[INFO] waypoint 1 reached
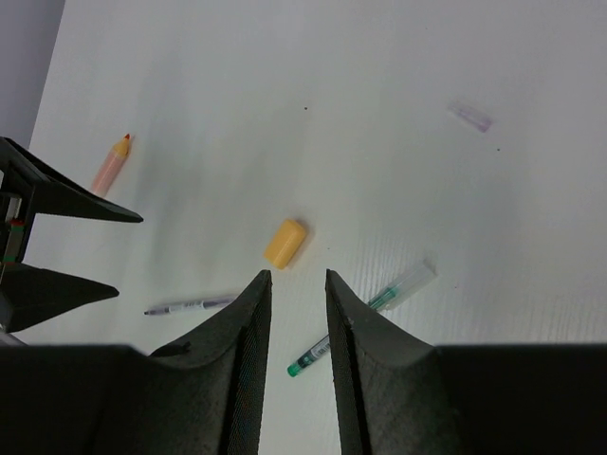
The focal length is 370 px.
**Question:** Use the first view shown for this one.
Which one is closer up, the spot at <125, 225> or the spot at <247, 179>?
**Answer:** The spot at <247, 179>

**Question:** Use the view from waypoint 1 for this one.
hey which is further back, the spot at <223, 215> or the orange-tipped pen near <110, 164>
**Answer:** The orange-tipped pen near <110, 164>

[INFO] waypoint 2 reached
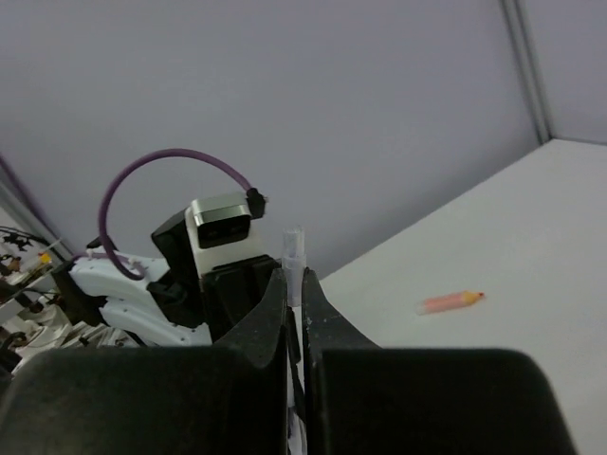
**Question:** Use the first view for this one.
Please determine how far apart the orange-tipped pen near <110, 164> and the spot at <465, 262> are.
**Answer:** 428 millimetres

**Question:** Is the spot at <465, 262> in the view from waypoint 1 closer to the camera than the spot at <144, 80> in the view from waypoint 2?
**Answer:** Yes

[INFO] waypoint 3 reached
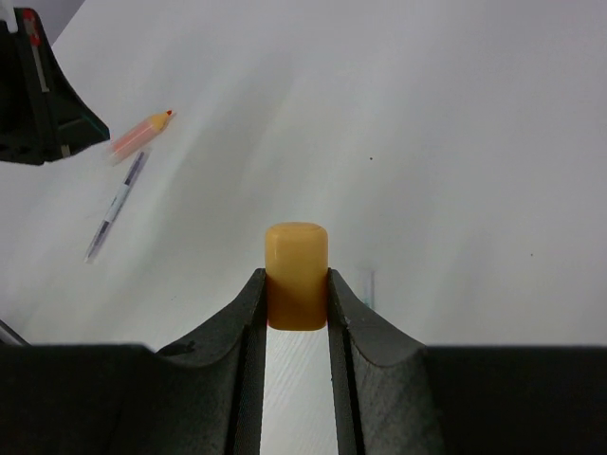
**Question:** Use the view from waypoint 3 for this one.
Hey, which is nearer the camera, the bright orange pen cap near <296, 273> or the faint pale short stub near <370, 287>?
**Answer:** The bright orange pen cap

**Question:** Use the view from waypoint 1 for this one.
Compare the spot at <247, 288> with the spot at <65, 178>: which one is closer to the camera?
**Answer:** The spot at <247, 288>

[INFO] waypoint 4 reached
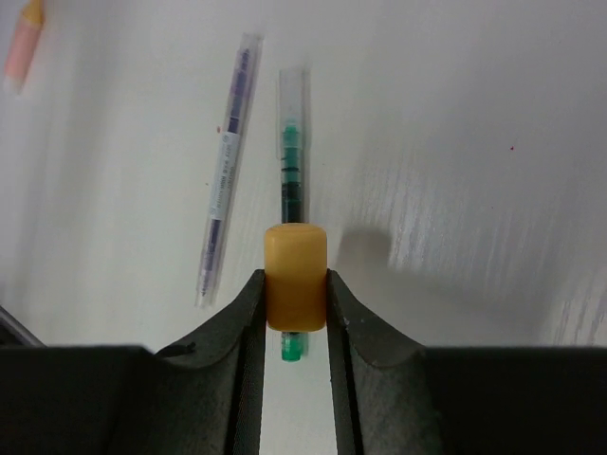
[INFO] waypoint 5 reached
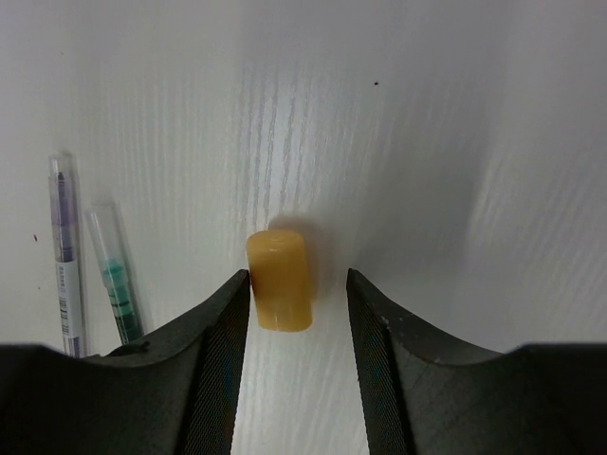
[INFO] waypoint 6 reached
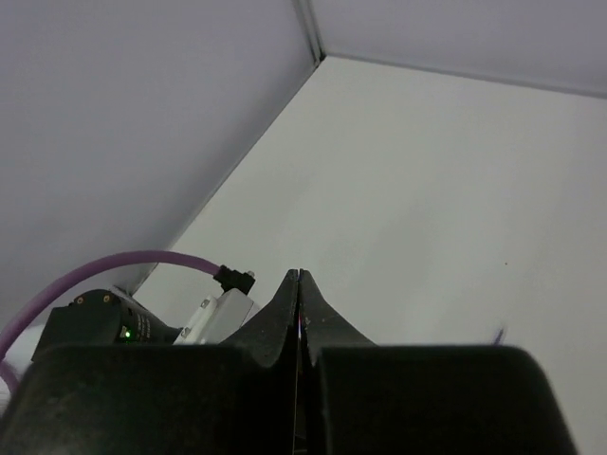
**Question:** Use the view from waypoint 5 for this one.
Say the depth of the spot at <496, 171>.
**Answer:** 125 millimetres

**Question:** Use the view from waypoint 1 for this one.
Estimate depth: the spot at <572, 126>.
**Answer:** 235 millimetres

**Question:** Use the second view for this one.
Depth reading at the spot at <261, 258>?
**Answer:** 303 millimetres

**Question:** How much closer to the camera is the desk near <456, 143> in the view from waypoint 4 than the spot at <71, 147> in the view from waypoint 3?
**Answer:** 160 millimetres

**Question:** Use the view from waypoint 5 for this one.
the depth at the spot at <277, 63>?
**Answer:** 134 millimetres

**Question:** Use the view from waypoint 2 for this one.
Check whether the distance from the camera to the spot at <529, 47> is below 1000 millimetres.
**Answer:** Yes

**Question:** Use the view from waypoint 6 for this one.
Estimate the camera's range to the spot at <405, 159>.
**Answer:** 671 millimetres

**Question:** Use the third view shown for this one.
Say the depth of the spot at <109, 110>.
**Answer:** 488 millimetres

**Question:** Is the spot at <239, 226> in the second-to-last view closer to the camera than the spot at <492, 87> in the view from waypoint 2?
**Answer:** Yes

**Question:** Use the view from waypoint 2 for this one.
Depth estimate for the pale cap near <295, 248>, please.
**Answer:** 146 millimetres

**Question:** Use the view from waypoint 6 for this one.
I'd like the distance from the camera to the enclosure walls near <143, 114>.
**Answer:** 641 millimetres

